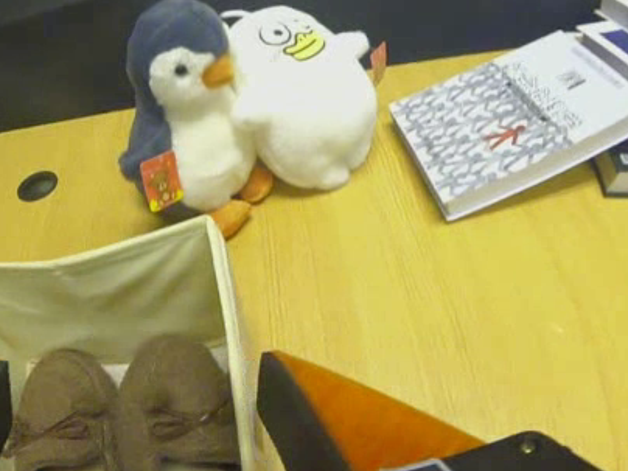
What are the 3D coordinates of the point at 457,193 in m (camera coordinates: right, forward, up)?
(0.133, 0.455, 0.039)

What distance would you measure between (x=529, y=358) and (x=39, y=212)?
1.757 ft

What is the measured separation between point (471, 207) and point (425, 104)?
15.4cm

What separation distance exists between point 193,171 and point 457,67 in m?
0.412

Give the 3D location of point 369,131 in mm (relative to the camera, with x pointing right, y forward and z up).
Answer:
(58, 497, 114)

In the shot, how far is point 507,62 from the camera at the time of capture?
53.7cm

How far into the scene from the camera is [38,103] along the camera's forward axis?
27.71 inches

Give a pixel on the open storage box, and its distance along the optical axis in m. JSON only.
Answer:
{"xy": [72, 305], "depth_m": 0.305}

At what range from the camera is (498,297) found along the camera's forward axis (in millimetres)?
425

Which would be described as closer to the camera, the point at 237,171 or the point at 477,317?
the point at 477,317

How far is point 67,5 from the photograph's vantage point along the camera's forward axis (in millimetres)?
598

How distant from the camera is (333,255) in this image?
1.532 ft

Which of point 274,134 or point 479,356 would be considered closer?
point 479,356

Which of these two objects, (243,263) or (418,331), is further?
(243,263)

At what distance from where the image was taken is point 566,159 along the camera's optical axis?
0.443 meters

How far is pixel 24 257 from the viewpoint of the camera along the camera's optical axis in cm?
48.2

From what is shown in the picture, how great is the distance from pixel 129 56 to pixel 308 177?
0.216m

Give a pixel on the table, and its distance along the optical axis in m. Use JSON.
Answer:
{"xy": [523, 336], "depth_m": 0.399}

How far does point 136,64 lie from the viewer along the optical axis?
1.248 ft
